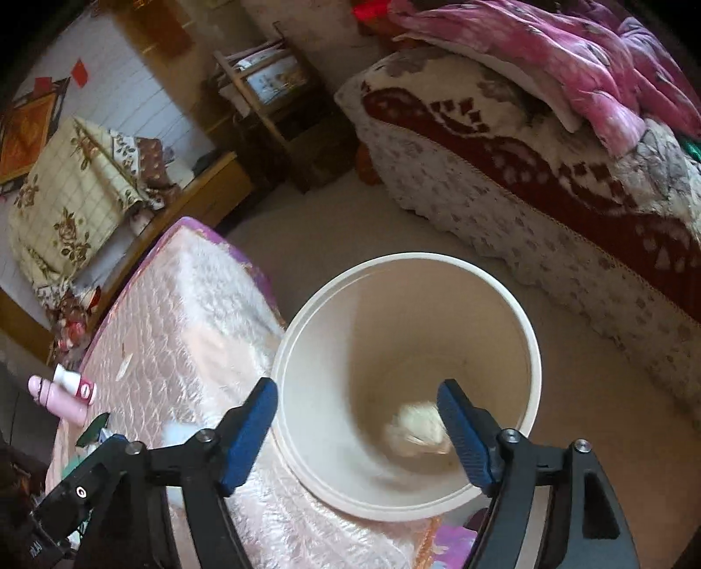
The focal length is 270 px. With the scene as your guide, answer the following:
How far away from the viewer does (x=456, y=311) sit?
1.013 feet

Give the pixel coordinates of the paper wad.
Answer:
(418,429)

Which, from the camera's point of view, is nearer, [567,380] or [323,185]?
[567,380]

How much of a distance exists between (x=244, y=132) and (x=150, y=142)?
0.559 m

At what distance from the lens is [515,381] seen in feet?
0.727

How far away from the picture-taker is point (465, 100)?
314 mm

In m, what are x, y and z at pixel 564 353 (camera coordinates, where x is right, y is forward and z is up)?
(0.461, 0.454, -0.100)

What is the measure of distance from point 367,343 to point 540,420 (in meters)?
0.404

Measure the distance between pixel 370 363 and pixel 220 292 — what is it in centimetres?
26.2

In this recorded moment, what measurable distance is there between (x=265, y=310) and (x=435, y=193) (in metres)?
0.490

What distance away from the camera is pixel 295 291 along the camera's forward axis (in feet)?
3.019

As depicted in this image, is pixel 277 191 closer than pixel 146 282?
No

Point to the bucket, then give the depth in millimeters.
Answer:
(523, 324), 198 millimeters

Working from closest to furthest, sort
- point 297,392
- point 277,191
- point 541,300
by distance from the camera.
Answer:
1. point 297,392
2. point 541,300
3. point 277,191

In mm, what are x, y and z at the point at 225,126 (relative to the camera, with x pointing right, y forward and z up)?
(-771, 1194, 1083)

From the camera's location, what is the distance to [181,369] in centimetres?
22.2

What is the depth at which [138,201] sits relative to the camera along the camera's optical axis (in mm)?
1004

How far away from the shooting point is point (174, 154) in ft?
3.675

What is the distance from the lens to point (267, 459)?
7.34 inches
